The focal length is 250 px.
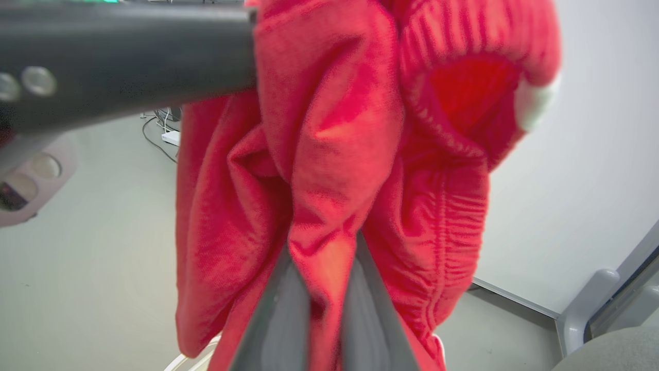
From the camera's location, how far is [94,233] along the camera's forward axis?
0.781 m

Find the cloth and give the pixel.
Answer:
(334, 129)

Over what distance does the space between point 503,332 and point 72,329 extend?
1.022 meters

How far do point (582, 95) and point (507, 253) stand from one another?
0.369 meters

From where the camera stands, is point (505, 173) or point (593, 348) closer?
point (593, 348)

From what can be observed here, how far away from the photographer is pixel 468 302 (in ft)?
2.264

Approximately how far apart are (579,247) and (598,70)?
0.353 meters

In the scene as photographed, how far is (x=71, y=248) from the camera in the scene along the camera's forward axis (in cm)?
71.9

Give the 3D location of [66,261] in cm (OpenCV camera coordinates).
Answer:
(-73.6, 21.8, 68.4)

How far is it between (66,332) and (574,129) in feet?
3.686

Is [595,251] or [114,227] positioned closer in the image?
[595,251]

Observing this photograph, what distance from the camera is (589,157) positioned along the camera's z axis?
0.446 metres

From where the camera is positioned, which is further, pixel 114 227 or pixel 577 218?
pixel 114 227

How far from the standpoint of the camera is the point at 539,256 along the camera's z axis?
1.832ft

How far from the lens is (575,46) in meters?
0.400

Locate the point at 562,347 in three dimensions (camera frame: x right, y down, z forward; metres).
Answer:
(0.529, 0.363, 0.526)

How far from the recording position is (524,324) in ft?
2.100

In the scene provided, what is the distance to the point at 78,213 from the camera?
81.1 cm
